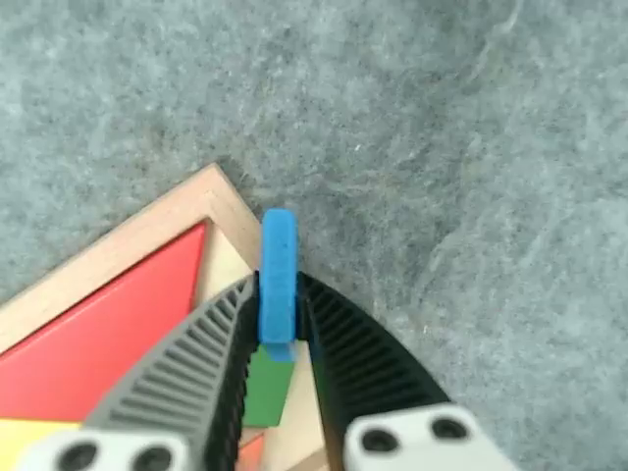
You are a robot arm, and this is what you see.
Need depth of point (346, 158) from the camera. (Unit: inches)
5.4
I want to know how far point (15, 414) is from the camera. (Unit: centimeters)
13.2
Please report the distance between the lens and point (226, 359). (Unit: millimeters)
93
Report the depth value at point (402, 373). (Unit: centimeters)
9.0
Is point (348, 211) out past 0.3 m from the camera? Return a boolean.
false
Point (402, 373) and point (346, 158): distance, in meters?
0.072
